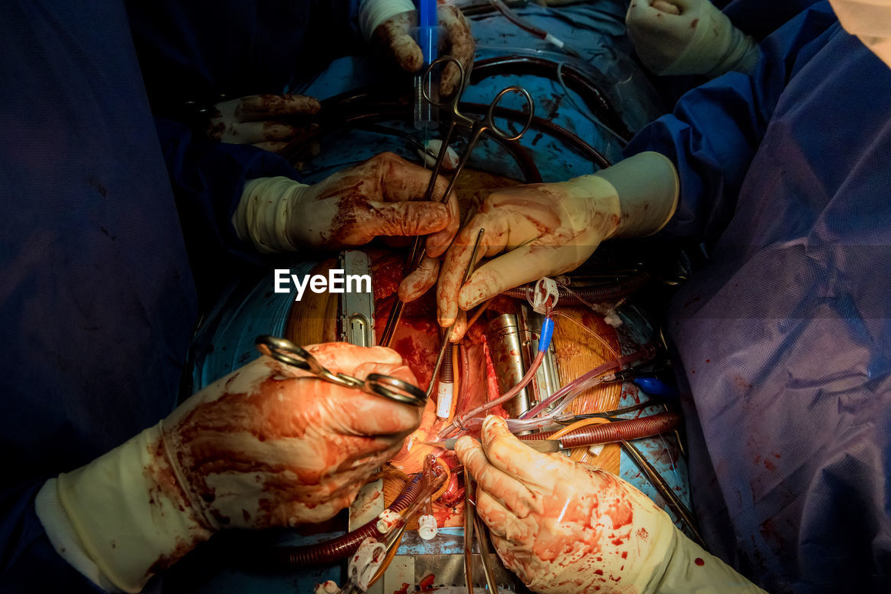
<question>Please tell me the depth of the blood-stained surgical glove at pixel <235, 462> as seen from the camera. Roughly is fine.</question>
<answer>From the lens, the blood-stained surgical glove at pixel <235, 462> is about 0.32 m away.</answer>
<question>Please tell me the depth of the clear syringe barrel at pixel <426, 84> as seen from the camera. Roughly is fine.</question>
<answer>From the lens, the clear syringe barrel at pixel <426, 84> is about 0.56 m away.</answer>
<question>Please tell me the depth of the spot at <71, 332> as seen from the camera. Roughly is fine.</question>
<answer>From the lens, the spot at <71, 332> is about 0.35 m away.</answer>
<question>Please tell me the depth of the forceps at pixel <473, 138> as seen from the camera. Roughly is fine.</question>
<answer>From the lens, the forceps at pixel <473, 138> is about 0.40 m away.</answer>
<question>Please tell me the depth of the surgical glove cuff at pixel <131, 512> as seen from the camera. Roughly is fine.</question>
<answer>From the lens, the surgical glove cuff at pixel <131, 512> is about 0.32 m away.</answer>
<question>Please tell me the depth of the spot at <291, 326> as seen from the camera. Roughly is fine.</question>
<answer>From the lens, the spot at <291, 326> is about 0.45 m away.</answer>
